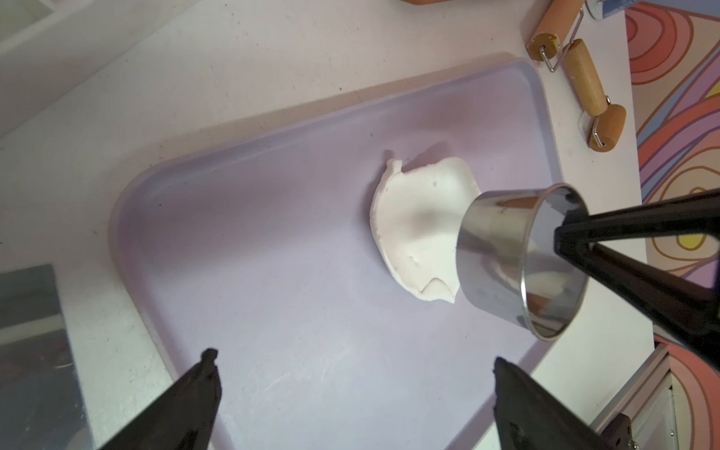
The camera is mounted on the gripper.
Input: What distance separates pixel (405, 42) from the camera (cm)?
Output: Roughly 22.3 centimeters.
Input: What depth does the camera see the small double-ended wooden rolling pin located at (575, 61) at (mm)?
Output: Estimated at 334 millimeters.
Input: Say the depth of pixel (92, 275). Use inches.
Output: It's roughly 5.1 inches from the lens.
